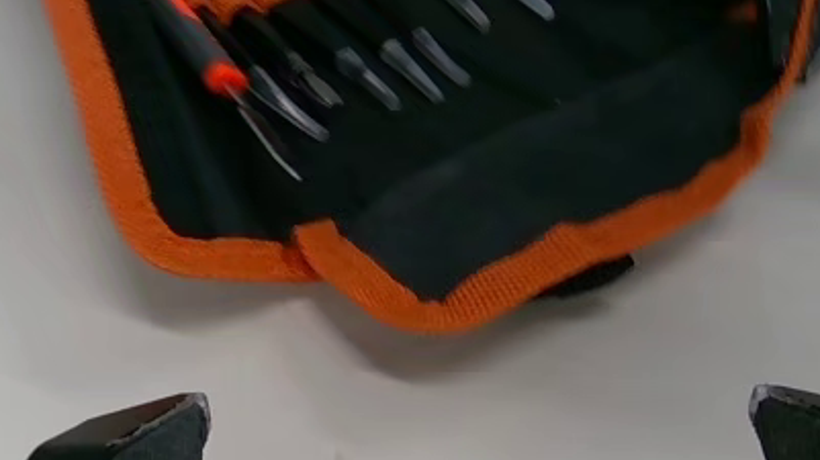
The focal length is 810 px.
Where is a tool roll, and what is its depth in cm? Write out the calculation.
Position in the image: (428, 82)
Edge pixels: (74, 89), (790, 89)
Apparent size = 790 - 74 = 716 px
Physical size: about 17.3 cm
Depth = focal length * physical size / apparent size = 810 * 17.3 / 716 = 19.6 cm
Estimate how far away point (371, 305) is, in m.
0.171
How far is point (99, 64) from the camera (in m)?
0.198
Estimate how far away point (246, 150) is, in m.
0.201
